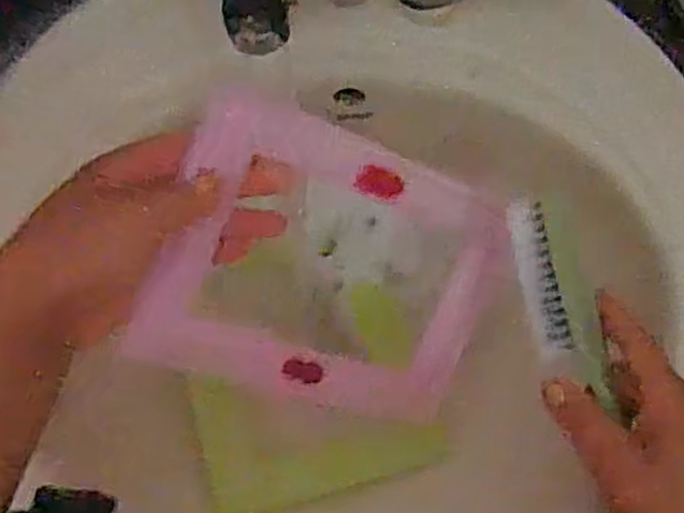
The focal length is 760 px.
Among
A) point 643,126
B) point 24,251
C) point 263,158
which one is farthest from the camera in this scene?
point 643,126

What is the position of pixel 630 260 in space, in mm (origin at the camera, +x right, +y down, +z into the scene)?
(184, 2, 463)

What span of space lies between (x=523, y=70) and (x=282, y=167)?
0.178m

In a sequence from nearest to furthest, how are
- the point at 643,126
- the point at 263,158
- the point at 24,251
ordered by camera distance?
the point at 24,251, the point at 263,158, the point at 643,126

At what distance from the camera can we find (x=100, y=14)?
50.8cm

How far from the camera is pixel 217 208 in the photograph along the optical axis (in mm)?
422

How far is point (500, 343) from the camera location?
0.481 metres

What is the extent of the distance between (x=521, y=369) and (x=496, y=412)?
3.2 centimetres

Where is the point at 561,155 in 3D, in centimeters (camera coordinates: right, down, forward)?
(14.3, -6.6, 47.7)

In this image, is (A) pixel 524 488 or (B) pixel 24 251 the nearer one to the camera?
(B) pixel 24 251

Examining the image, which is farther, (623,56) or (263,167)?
(623,56)

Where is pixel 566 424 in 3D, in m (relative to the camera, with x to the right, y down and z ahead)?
(0.120, 0.090, 0.393)

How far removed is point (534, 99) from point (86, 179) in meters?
0.277

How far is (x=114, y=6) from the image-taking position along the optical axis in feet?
1.669

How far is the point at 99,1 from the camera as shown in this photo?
510mm

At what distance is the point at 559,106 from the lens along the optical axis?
1.583ft

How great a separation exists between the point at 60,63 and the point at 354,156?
0.678ft

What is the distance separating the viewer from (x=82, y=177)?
0.381 metres

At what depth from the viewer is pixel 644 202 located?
46.3cm

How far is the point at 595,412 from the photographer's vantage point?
1.269ft

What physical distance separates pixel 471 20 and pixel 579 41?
73 millimetres

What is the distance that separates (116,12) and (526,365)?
0.349 m
